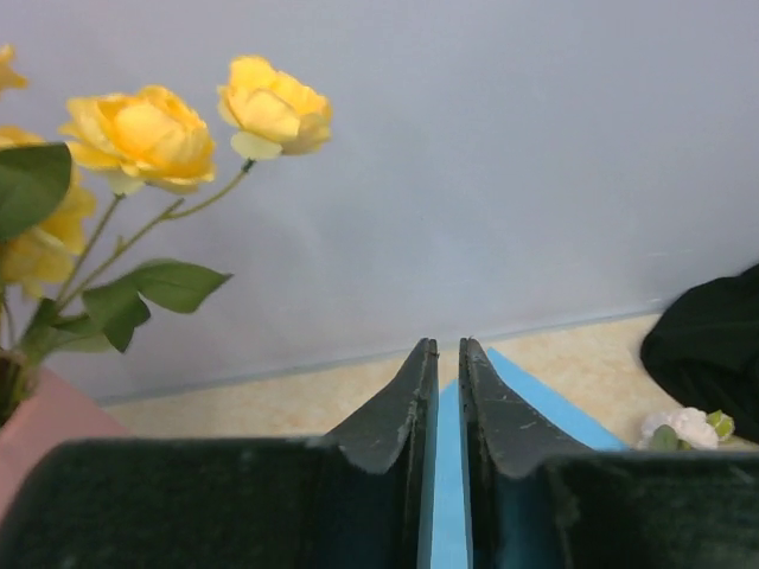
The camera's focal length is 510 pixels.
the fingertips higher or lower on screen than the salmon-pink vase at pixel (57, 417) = higher
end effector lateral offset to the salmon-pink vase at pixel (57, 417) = 23.0 cm to the left
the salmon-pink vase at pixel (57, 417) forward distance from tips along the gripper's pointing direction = 5.0 cm
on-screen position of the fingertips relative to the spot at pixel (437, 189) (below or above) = below
